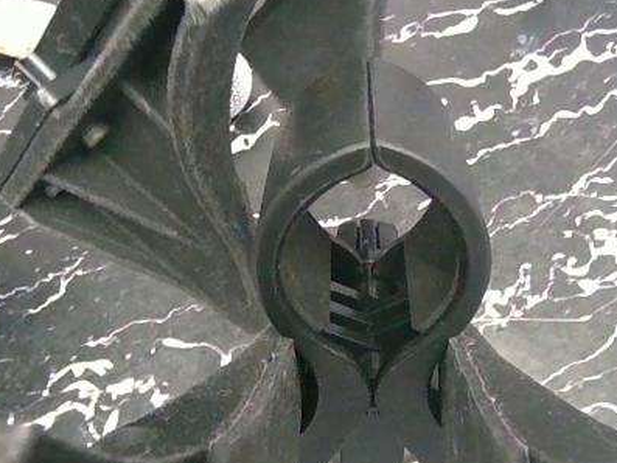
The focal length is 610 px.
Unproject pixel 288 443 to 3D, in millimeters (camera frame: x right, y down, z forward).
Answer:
(-3, 37, 107)

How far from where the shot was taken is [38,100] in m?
0.138

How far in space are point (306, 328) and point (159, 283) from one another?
0.269 m

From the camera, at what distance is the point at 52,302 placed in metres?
0.381

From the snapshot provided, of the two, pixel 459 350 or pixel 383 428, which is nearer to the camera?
pixel 459 350

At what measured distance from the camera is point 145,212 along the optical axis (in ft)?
0.545

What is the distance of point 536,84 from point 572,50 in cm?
3.8

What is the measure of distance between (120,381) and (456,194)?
304 millimetres

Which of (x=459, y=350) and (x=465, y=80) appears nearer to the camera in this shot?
(x=459, y=350)

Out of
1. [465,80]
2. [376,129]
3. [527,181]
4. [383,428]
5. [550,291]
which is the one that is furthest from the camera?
[465,80]

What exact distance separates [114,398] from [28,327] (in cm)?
7.0

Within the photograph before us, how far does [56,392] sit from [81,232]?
22.1 cm

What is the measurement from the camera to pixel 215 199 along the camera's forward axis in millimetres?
150

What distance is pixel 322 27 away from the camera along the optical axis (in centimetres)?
21.5

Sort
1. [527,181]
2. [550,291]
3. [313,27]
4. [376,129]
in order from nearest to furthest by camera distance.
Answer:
[376,129] < [313,27] < [550,291] < [527,181]

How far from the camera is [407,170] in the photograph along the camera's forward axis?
3.88 inches

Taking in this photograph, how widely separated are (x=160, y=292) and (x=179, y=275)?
194mm

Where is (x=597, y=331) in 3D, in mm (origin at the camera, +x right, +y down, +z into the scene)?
(166, 58, 332)

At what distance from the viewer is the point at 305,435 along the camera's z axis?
0.434ft

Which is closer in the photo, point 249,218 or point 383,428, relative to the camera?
point 383,428

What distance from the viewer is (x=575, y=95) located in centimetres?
38.3

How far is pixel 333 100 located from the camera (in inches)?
4.50

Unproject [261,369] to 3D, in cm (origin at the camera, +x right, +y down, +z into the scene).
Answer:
(-0.8, 2.3, 10.4)
